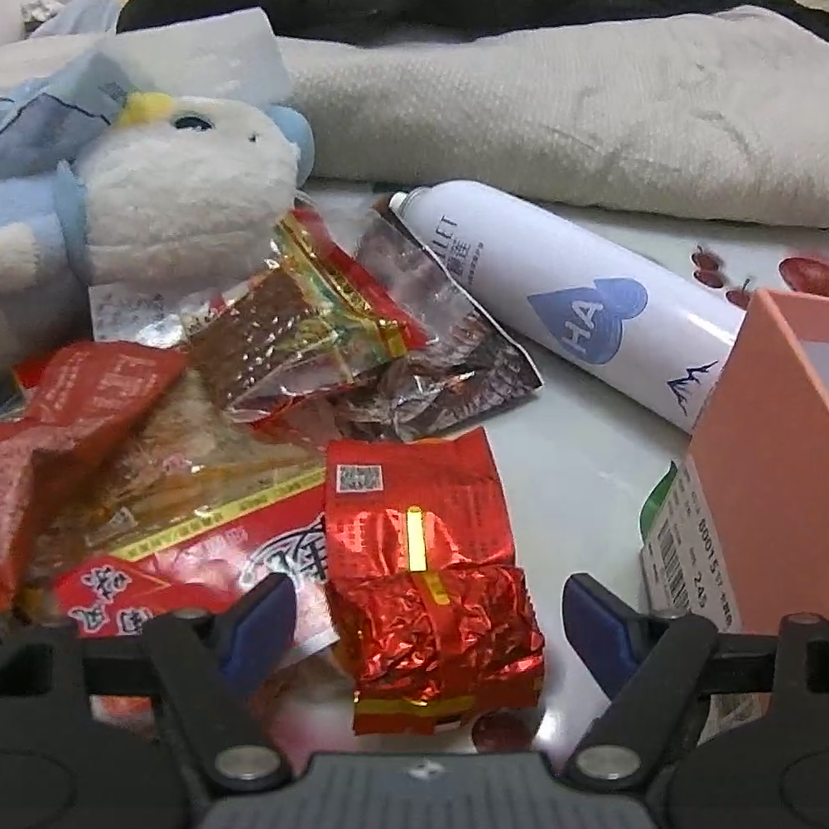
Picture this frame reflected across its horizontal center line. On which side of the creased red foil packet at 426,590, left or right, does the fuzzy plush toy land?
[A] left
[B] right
A

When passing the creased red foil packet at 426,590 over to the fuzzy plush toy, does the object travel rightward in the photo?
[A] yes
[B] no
B

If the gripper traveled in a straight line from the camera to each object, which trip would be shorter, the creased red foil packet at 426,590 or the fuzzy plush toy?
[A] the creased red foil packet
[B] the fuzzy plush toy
A

